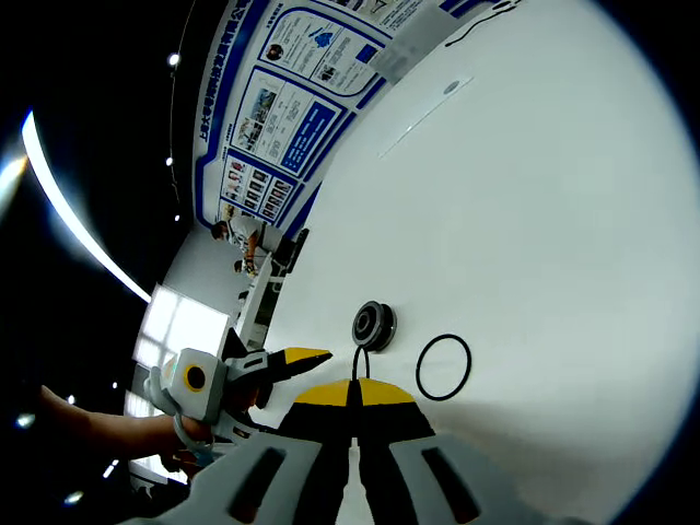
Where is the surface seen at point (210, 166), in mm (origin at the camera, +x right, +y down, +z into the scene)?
(-2127, -1531, 2693)

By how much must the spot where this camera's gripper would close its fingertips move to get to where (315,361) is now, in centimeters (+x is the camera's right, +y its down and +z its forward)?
(-4.2, 2.8, 8.7)

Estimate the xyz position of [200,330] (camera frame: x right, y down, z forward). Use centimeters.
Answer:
(-291.4, 114.7, 358.4)

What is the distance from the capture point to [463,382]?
11.2 cm

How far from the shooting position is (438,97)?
308 millimetres

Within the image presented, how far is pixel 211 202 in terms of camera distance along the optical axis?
11.283 ft

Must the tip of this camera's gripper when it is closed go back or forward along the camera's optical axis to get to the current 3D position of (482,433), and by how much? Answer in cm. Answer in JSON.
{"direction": "back", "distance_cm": 4.1}

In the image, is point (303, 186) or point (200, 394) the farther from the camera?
point (303, 186)

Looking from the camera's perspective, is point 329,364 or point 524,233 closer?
point 524,233

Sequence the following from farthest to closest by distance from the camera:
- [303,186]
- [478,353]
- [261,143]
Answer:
1. [303,186]
2. [261,143]
3. [478,353]

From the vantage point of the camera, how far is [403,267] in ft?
0.706

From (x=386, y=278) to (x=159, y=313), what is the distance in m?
4.912

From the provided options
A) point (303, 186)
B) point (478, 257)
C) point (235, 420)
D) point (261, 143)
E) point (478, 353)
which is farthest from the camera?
point (303, 186)

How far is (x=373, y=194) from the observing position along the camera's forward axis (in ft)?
1.191

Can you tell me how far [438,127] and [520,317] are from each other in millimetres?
284

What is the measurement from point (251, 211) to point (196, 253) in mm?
1678

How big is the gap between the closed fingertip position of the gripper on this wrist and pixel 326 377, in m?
0.140

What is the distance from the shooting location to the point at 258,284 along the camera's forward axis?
2.050 m

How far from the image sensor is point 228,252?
4221mm

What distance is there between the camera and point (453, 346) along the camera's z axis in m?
0.132

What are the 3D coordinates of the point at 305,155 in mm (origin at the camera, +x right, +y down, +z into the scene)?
(-573, -1344, 2443)

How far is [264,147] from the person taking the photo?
7.726 ft

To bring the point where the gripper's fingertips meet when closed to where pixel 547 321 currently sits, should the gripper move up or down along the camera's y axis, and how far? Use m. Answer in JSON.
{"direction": "up", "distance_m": 0.036}

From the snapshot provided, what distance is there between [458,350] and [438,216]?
0.406ft

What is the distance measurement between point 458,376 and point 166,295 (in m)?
5.013

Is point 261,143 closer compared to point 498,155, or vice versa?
point 498,155

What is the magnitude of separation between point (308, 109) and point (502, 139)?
2.363m
